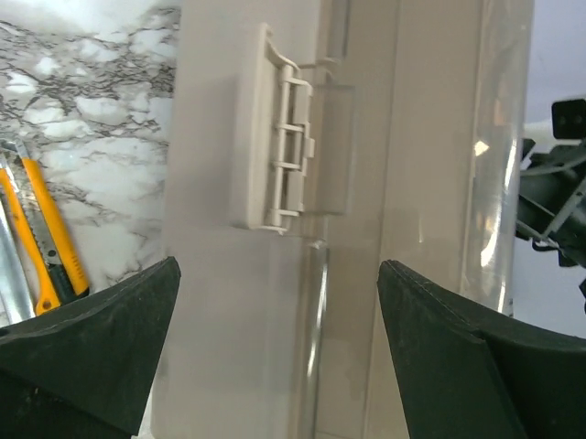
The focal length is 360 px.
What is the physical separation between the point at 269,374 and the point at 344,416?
52 mm

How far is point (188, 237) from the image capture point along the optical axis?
226mm

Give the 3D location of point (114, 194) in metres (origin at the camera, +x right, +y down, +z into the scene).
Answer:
(-0.160, -0.026, 0.315)

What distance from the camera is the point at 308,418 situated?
0.202 m

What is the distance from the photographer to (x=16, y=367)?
2.40 inches

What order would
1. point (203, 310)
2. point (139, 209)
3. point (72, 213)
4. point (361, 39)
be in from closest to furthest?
point (361, 39), point (203, 310), point (72, 213), point (139, 209)

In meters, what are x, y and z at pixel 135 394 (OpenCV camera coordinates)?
(-0.048, 0.052, 0.107)

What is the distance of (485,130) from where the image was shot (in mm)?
192

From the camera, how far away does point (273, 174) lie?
17.6cm

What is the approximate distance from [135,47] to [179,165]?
0.163m

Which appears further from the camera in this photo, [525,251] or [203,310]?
[525,251]

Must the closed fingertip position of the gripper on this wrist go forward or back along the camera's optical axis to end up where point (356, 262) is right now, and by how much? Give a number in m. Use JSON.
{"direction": "forward", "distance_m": 0.054}

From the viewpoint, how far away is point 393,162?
205mm

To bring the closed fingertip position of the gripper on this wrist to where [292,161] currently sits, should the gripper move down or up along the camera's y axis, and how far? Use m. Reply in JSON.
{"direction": "up", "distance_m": 0.050}

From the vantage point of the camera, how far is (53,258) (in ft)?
0.921

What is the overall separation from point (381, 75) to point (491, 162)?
0.253ft

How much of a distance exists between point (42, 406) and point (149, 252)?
282mm

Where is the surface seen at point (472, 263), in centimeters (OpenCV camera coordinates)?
(9.6, 2.2, 19.3)

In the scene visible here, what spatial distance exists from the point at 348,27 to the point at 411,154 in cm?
7.7

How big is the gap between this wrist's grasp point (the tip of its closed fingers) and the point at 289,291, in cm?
4.9

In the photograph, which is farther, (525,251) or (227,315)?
(525,251)

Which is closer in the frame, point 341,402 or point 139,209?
point 341,402

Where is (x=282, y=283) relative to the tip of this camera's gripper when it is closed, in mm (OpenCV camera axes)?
(-1, 14, 47)

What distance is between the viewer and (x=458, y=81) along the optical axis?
196 millimetres

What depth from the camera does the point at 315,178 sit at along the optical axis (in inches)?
7.35

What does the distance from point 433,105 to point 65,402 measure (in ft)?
0.675

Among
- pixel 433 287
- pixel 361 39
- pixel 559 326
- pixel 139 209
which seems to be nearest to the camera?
pixel 433 287
